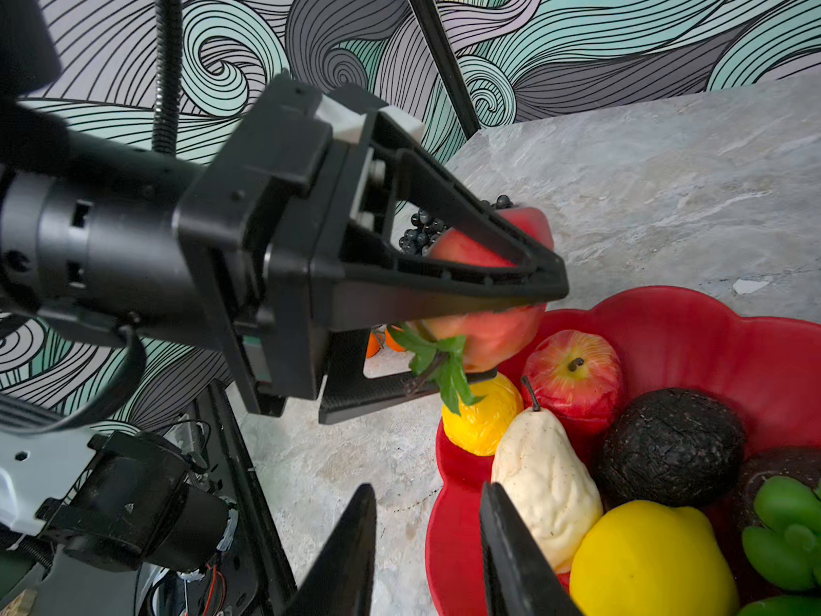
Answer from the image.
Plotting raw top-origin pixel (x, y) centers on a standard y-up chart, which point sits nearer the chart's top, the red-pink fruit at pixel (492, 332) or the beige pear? The beige pear
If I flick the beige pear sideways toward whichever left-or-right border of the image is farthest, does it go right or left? Left
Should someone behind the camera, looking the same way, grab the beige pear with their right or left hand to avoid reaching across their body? Right
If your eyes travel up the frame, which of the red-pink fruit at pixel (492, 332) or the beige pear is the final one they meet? The red-pink fruit
